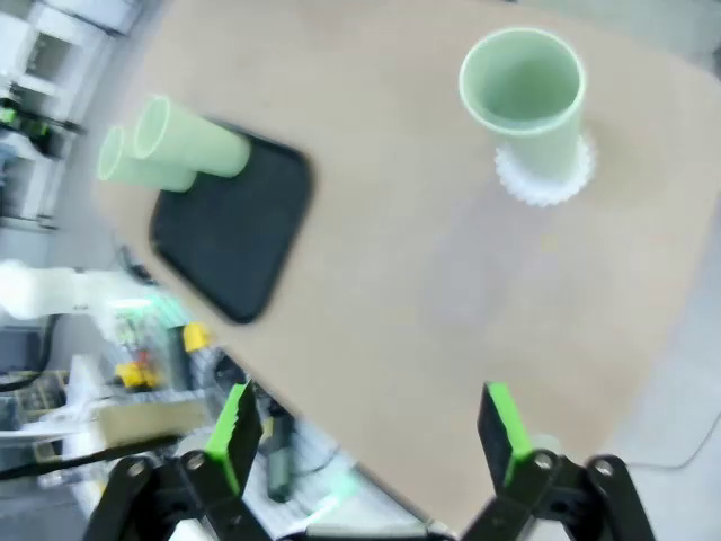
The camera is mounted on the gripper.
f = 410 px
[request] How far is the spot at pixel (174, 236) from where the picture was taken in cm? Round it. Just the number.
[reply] 66
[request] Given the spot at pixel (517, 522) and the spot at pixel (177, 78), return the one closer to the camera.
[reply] spot at pixel (517, 522)
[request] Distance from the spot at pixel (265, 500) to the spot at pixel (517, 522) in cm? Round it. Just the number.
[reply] 79
